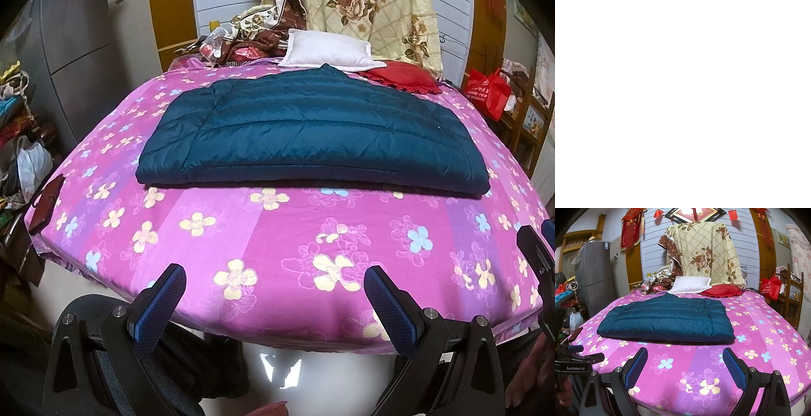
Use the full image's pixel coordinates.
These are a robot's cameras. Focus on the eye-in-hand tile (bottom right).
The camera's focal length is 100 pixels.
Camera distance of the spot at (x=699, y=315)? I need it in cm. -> 30.1 centimetres.
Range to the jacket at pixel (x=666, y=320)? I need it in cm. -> 28.4 centimetres.
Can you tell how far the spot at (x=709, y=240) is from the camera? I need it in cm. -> 84.7 centimetres.
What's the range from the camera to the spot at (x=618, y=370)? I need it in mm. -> 63 millimetres.
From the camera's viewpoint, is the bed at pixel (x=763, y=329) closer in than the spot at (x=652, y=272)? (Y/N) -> Y.
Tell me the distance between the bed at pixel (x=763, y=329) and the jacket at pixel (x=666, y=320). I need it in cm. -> 38.4 centimetres.
